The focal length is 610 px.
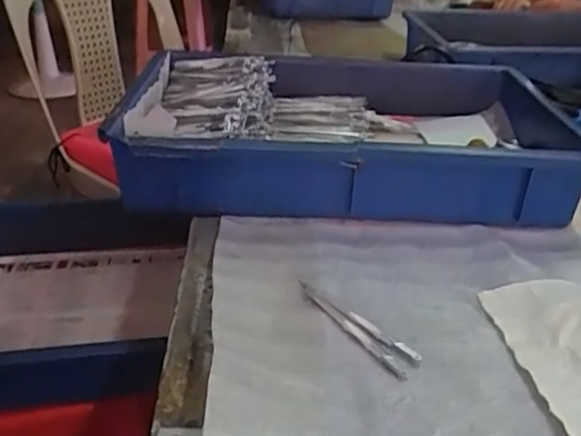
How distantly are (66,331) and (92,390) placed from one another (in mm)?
103

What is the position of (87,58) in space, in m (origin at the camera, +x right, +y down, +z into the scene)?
(-0.459, -0.360, 1.395)

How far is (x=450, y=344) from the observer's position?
40.1cm

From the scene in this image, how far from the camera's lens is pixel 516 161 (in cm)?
49.7

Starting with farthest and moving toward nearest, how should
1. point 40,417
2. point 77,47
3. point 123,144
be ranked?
1. point 77,47
2. point 40,417
3. point 123,144

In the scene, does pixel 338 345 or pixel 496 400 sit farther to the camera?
pixel 338 345

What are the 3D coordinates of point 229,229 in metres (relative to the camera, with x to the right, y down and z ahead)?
(-0.052, 0.010, 0.527)

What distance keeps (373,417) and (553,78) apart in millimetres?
647

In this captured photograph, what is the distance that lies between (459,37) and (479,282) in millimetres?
746

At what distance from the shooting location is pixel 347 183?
20.32 inches

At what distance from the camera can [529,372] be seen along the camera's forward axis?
0.376 m

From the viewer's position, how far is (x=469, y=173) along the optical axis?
19.97 inches

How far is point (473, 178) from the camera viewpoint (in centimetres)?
51.0

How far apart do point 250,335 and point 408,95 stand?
45.4 centimetres

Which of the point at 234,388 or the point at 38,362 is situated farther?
the point at 38,362

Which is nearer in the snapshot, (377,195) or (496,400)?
(496,400)

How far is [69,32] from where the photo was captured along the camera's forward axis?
1366mm

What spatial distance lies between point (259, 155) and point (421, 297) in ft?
0.555

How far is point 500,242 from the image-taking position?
50.7 cm

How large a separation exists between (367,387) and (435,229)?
0.685ft

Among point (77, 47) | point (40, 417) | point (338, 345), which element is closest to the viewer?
point (338, 345)

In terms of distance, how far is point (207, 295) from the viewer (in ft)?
1.475

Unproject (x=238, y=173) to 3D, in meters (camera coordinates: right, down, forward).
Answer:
(-0.042, -0.036, 0.504)
